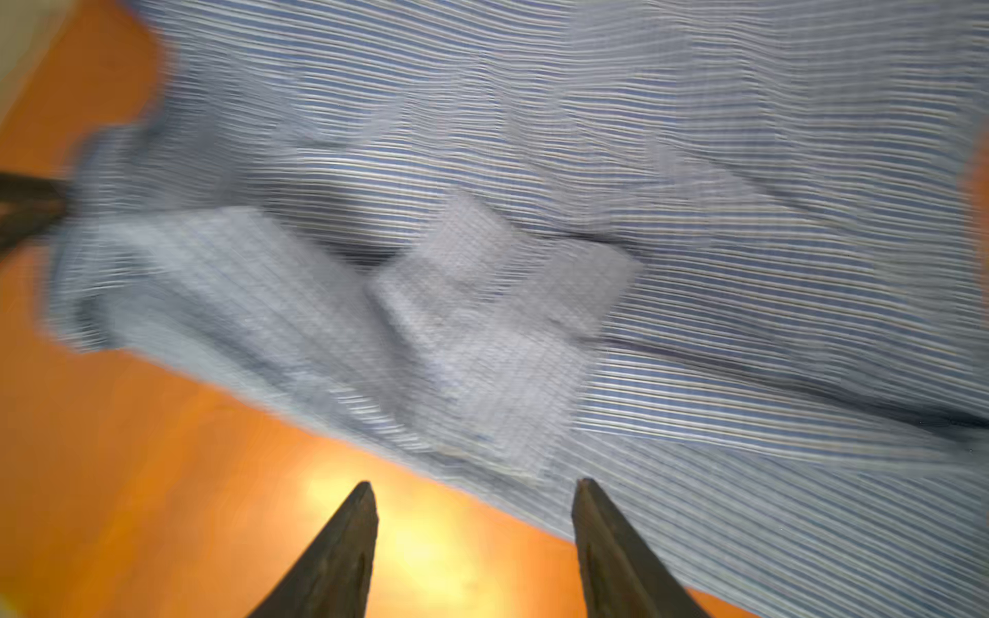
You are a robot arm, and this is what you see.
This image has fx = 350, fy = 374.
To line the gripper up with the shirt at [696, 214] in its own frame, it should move 151 millimeters to the right and 31 millimeters up.
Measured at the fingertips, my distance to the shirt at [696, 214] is 234 millimeters.
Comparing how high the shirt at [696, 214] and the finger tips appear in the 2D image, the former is higher.
